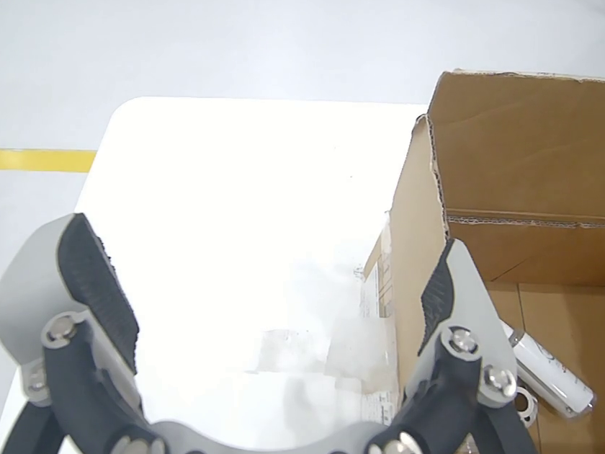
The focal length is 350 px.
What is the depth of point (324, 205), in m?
0.473
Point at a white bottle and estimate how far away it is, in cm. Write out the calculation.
Pixel: (551, 372)
Edges: (528, 387), (554, 357)
Size in pixels = √((554 - 528)² + (387 - 357)²) = 40 px
Physical size ≈ 4.0 cm
Distance from the camera = focal length · physical size / size in pixels = 350 · 4.0 / 40 = 35.0 cm
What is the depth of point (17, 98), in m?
1.480
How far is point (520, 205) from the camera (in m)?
0.264
